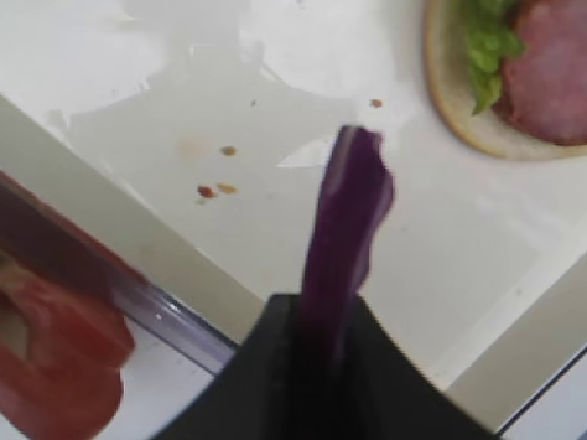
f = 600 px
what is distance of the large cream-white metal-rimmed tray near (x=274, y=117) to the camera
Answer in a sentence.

The depth is 192 millimeters.

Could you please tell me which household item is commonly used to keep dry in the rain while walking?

An umbrella

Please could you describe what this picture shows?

A dark gripper holds a purple strip above a pale tray that has a round base with green leaf and a pink slice on it, with red pieces off to the left.

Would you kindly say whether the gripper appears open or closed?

The gripper appears closed, with its dark tips together around a purple strip.

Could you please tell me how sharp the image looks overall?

Somewhat soft and blurry

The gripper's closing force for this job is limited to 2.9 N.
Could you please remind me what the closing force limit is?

2.9 N

